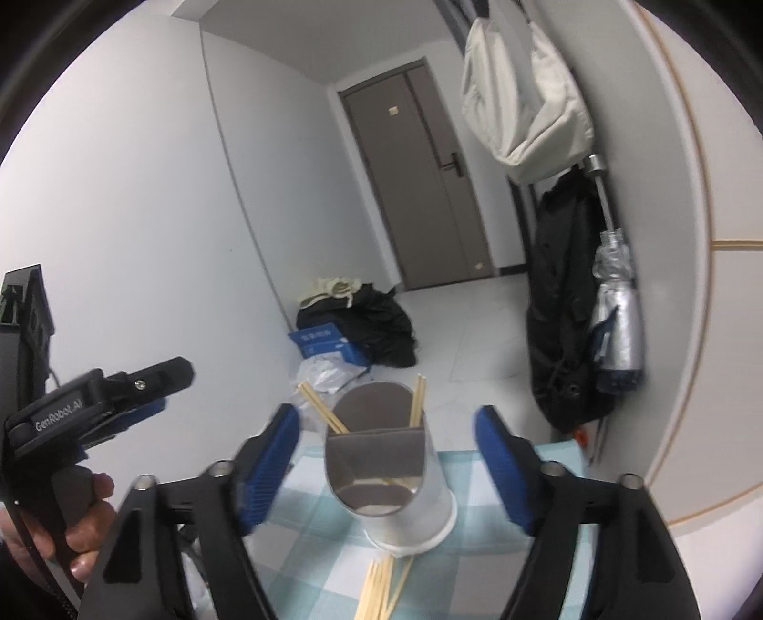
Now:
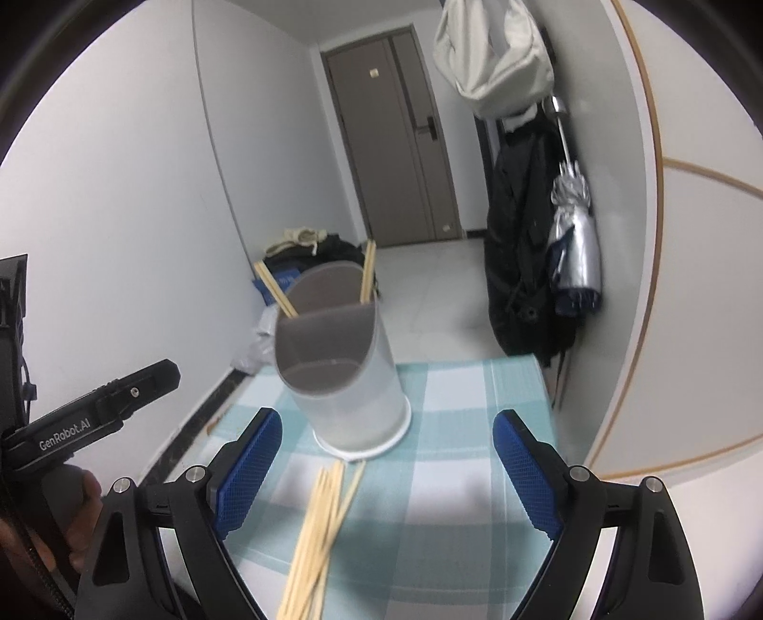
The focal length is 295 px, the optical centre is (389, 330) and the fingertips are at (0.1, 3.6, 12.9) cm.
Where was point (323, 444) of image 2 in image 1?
[372, 539]
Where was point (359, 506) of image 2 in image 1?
[408, 597]
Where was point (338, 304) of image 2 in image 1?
[386, 427]
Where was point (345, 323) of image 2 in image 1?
[397, 442]
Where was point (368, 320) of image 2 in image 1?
[418, 443]
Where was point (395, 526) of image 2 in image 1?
[440, 615]
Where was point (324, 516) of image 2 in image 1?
[375, 606]
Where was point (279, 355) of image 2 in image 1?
[329, 464]
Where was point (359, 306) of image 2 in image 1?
[408, 430]
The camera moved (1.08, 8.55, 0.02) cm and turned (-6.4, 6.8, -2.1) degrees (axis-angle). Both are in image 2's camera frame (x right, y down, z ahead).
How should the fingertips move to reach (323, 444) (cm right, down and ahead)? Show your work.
Match in image 1: (372, 539)
Lens distortion: too large to triangulate
Depth by eye ≈ 29.8 cm
Right of the camera ≈ -7.2 cm
Down from the camera ≈ 12.5 cm
From the fingertips = (right, down, depth) − fingertips = (-7.2, 12.5, 29.8) − (0.1, 3.6, 12.9) = (-7.3, 8.9, 16.9) cm
Would closing now pinch that exact spot? no
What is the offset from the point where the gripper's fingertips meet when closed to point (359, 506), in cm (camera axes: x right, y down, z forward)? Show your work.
Match in image 1: (408, 597)
Lens distortion: too large to triangulate
Depth by eye ≈ 24.1 cm
Right of the camera ≈ -2.8 cm
Down from the camera ≈ 16.6 cm
From the fingertips = (right, down, depth) − fingertips = (-2.8, 16.6, 24.1) − (0.1, 3.6, 12.9) = (-2.9, 13.0, 11.2) cm
Would closing now pinch that exact spot? no
